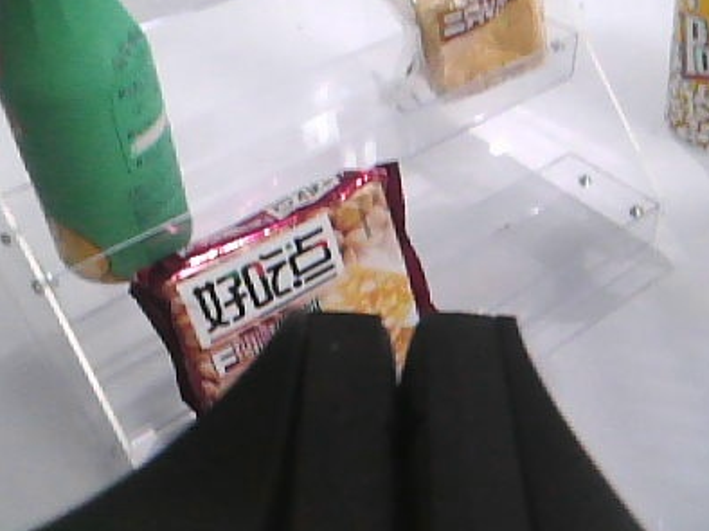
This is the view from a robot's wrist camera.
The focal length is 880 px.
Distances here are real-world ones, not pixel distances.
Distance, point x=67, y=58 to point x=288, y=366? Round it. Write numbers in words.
twenty-nine centimetres
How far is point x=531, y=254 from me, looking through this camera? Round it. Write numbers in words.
fifty-eight centimetres
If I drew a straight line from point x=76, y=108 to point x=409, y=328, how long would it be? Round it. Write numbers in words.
twenty-one centimetres
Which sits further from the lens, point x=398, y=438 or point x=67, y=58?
point x=67, y=58
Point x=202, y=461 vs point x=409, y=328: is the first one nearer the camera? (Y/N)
Y
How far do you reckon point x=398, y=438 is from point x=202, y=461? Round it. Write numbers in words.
two centimetres
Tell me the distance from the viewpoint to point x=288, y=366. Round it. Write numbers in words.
ten centimetres
